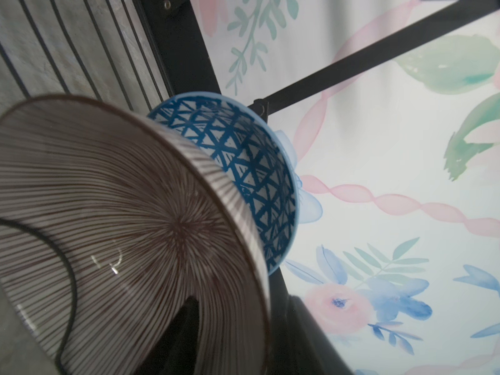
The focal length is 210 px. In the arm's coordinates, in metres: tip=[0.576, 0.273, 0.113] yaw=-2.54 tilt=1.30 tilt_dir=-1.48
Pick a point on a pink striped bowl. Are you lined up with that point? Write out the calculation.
Pink striped bowl: pixel (137, 264)
Spot straight below the gripper: (211, 308)
Offset right in the image ≈ -0.019 m
Offset up in the image ≈ 0.019 m
Image right, in the arm's axes = (cos(yaw), sin(yaw)) = (cos(-2.54), sin(-2.54)) = (-0.824, -0.566)
Image up, in the arm's axes = (-sin(yaw), cos(yaw)) = (0.566, -0.824)
Move = offset right * image right + offset up * image up = -0.019 * (-0.824, -0.566) + 0.019 * (0.566, -0.824) = (0.026, -0.005) m
Goal = tip + move = (0.576, 0.273) + (0.026, -0.005) = (0.602, 0.268) m
Distance to move = sqrt(0.026^2 + (-0.005)^2) = 0.026 m
Lined up (within 0.02 m)? 0.026 >= 0.02, so no
